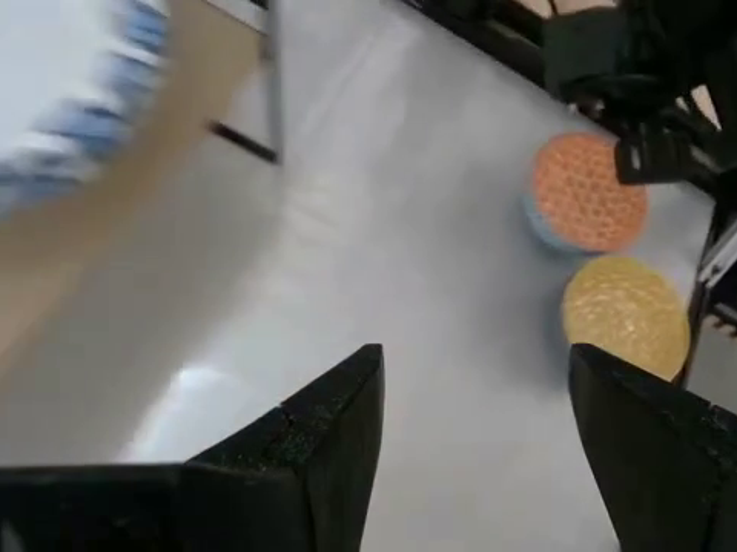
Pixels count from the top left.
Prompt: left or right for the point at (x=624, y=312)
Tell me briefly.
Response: Right, I think.

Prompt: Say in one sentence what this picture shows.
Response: It shows a blurry wrist-camera view of a pale grey surface with an orange-topped and a yellow-topped round object beyond two dark gripper fingers.

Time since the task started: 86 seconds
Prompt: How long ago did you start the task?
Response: 86 seconds ago

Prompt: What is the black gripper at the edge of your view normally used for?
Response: It is used for grasping and holding objects.

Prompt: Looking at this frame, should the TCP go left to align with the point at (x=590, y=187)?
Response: No

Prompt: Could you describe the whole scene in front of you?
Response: I'm looking down at a pale grey, slightly shiny surface, with the dark fingers of my gripper at the bottom of the view. Two round objects, one with an orange top and one with a yellow top, sit on the right near some black equipment. At the upper left there is a blurry white round shape with a blue-patterned edge, next to a tan area.

